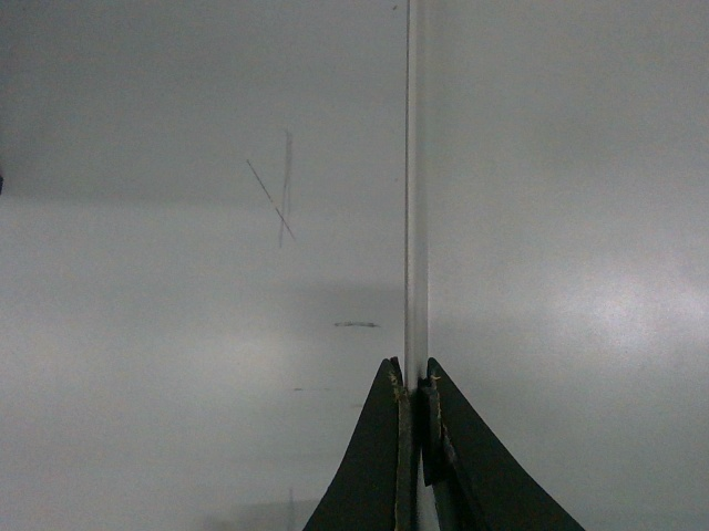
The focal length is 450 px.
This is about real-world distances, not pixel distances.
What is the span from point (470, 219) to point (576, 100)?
5.1 centimetres

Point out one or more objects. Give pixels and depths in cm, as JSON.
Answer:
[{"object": "tray", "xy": [553, 221], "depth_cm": 12.2}]

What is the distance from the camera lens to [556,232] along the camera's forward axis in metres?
0.121

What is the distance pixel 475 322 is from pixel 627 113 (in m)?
0.079

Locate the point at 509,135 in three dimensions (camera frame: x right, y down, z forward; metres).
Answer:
(0.041, -0.039, 0.126)

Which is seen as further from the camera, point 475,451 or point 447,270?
point 447,270

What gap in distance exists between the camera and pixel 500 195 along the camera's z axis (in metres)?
0.122

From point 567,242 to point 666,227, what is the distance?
1.18 inches

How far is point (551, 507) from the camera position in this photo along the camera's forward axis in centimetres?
6.0

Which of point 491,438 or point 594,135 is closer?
point 491,438

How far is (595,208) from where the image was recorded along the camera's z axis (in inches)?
4.87

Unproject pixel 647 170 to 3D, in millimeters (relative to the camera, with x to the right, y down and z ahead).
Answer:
(81, -30, 127)

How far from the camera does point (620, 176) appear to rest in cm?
12.6

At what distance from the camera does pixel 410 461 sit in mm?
78

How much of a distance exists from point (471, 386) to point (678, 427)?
0.054 meters

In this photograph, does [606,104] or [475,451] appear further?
[606,104]

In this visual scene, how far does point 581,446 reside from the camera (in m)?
0.110

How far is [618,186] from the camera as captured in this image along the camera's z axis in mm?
126
